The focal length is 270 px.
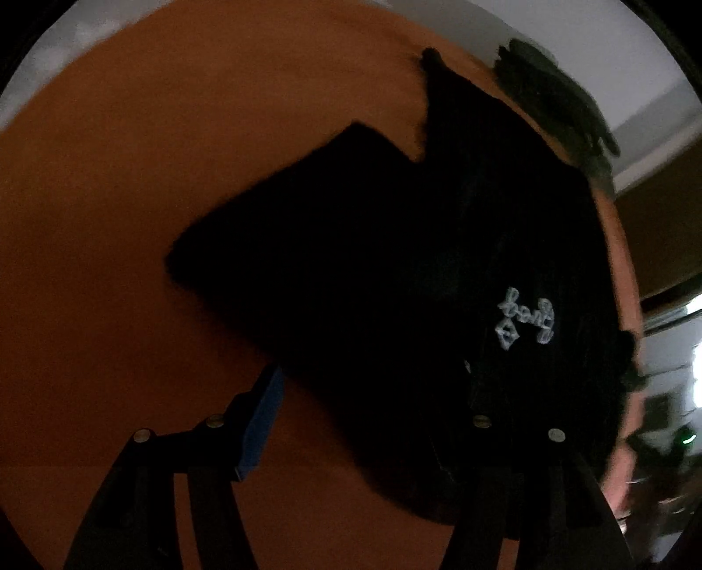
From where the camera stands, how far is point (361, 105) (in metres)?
0.174

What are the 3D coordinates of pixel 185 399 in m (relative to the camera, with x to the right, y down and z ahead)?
(-0.067, 0.043, 0.089)

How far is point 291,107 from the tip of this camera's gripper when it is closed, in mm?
170

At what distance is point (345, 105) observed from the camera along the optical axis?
6.62 inches

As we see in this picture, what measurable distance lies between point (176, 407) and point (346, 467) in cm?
7.8

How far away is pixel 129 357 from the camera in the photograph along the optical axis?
0.277 ft

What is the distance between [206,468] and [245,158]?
5.71 inches

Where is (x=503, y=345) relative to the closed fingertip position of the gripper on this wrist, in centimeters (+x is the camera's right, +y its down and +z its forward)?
(9.6, -0.3, 1.7)

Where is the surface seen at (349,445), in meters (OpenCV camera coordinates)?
(0.000, 0.067, 0.107)

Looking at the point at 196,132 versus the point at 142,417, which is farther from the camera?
the point at 196,132

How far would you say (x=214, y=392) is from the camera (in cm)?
9.5

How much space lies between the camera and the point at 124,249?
0.309 ft

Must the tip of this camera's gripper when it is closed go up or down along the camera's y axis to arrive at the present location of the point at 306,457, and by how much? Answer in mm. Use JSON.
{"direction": "down", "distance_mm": 35}

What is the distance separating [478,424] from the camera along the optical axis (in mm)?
70

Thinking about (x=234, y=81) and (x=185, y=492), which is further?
(x=234, y=81)

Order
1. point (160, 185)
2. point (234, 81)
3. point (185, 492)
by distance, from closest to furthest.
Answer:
point (185, 492)
point (160, 185)
point (234, 81)

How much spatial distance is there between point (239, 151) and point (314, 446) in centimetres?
15.6

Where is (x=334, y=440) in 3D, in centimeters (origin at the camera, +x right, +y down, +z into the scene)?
(-0.7, 6.4, 10.6)

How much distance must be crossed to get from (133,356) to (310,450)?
0.087 metres

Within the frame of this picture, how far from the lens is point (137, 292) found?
0.093 meters

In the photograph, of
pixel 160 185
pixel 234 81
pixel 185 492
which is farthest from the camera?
pixel 234 81

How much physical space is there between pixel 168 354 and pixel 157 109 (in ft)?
0.540

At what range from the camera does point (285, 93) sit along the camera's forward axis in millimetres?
154

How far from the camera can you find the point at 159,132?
114mm

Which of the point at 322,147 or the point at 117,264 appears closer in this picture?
the point at 117,264

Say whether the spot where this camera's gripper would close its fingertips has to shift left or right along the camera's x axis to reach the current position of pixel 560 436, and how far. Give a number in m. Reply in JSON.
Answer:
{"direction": "right", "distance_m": 0.064}

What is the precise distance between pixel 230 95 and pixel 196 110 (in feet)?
0.093
